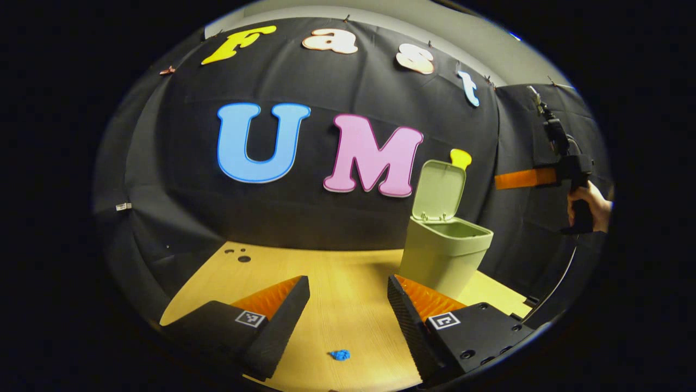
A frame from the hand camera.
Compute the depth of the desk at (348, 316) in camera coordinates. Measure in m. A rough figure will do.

The camera is 0.35 meters from the desk at (348, 316).

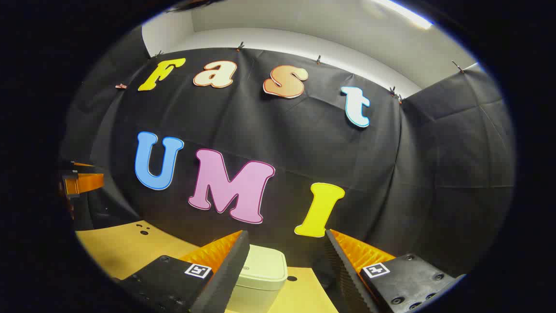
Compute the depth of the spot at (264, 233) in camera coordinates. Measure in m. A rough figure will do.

The camera is 0.60 meters from the spot at (264, 233).

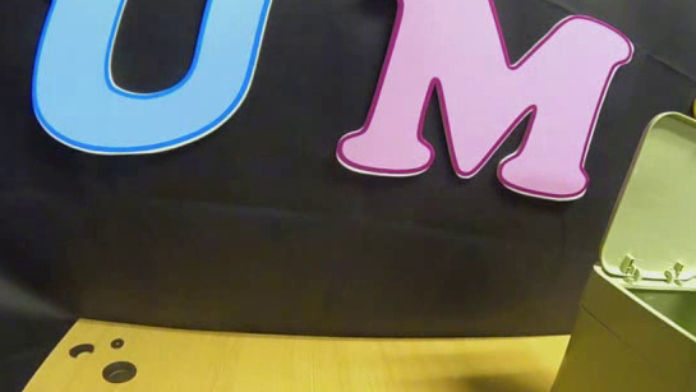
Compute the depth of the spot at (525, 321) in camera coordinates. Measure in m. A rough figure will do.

The camera is 0.61 meters from the spot at (525, 321).

